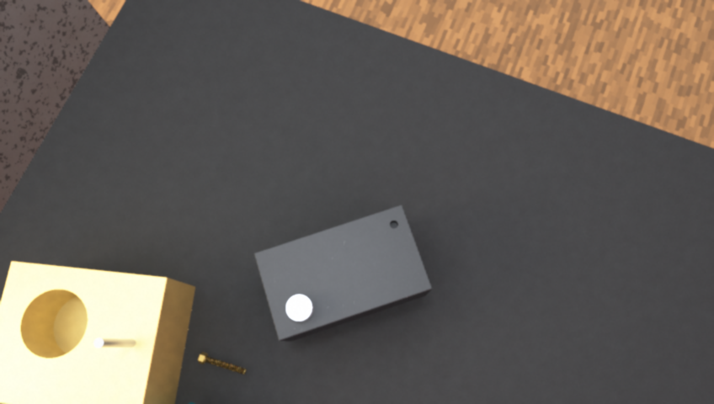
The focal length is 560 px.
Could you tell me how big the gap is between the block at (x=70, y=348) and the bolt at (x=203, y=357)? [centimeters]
1.4
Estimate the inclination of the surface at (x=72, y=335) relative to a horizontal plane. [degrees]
0
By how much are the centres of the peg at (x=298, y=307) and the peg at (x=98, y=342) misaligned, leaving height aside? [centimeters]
12.0
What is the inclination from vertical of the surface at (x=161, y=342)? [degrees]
0
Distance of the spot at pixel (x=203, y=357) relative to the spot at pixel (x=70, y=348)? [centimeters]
10.1
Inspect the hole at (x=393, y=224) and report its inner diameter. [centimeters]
0.6
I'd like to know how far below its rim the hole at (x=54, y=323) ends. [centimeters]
4.2
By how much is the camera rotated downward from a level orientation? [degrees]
75
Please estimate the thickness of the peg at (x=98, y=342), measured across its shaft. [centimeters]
0.6
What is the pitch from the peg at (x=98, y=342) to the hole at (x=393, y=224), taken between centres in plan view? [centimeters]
20.3
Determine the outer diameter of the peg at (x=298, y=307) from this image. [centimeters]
1.8
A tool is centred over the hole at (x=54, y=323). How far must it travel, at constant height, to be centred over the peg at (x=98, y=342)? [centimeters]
5.9
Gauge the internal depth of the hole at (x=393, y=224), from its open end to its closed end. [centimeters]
0.7
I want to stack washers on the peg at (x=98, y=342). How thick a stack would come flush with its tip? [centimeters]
4.9
